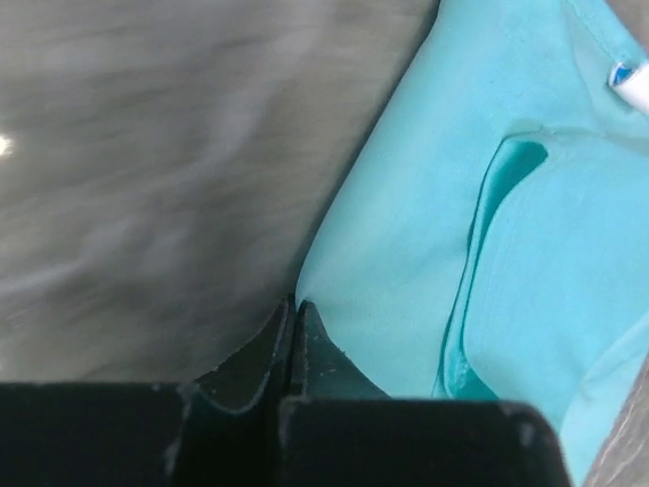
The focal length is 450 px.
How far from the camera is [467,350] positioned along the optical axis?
198 millimetres

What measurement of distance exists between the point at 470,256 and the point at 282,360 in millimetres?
119

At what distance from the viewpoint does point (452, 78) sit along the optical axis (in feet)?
0.521

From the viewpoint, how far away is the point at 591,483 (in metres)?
0.299

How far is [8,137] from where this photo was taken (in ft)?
0.339

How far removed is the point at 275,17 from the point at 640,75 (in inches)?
6.68

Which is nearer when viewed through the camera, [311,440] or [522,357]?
[311,440]

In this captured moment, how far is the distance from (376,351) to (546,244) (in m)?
0.102

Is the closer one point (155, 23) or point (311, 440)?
point (311, 440)

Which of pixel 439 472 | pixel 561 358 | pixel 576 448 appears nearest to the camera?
pixel 439 472

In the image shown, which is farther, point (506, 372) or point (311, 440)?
point (506, 372)

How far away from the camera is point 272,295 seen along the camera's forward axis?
0.147 meters

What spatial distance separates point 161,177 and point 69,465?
10.2 cm

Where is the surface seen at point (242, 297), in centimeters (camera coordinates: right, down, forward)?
(-2.6, 1.7, 14.2)

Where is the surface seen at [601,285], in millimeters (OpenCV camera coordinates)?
(148, 23, 238)

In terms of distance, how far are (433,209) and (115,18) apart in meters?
0.120

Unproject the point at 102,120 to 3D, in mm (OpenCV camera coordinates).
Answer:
(-56, -31, 112)

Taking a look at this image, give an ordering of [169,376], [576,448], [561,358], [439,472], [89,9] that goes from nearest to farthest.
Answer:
[439,472], [89,9], [169,376], [561,358], [576,448]

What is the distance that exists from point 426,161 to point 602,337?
0.171 metres

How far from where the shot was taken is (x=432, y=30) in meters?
0.152

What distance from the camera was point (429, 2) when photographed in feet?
0.490

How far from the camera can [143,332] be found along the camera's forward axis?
0.129 meters

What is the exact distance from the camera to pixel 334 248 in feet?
0.502
